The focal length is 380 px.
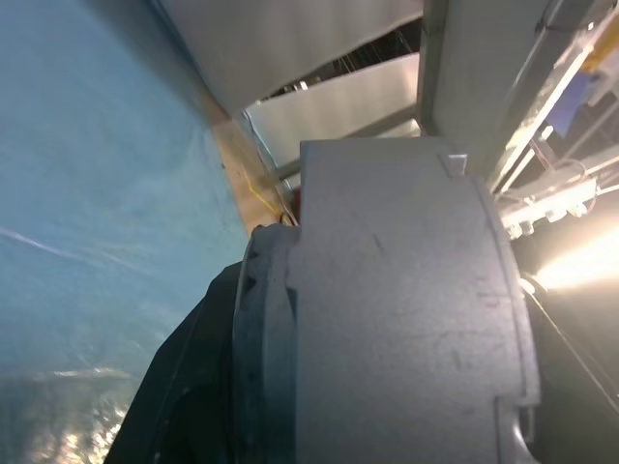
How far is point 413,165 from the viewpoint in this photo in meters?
0.074

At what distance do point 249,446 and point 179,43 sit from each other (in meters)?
0.682

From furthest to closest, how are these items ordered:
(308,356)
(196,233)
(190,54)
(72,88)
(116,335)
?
(190,54)
(196,233)
(72,88)
(116,335)
(308,356)

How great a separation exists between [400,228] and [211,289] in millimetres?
42

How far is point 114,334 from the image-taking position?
0.624 feet

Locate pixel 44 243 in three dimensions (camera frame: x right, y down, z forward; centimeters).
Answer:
(-12.4, 0.3, 17.5)

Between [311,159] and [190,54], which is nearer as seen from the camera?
[311,159]

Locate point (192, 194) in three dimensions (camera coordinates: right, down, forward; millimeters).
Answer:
(-121, -43, 398)

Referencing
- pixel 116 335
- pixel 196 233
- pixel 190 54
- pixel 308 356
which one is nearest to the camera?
pixel 308 356

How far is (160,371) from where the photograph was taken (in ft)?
0.216

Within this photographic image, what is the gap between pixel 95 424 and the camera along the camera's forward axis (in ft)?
0.506

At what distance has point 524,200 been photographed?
0.924 m

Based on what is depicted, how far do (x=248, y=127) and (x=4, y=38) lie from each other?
79.6cm

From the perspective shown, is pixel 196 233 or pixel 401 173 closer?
pixel 401 173

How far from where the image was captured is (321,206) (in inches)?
2.74

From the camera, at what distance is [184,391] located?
0.202 feet

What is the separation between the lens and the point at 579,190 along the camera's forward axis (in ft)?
2.970

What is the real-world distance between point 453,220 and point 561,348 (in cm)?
3.2

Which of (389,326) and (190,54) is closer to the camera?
(389,326)

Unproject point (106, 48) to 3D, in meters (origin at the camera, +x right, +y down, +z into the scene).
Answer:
(-0.192, -0.179, 0.356)

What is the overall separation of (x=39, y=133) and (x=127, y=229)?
73 mm

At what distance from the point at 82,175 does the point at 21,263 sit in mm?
88

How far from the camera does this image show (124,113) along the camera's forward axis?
32.7 cm
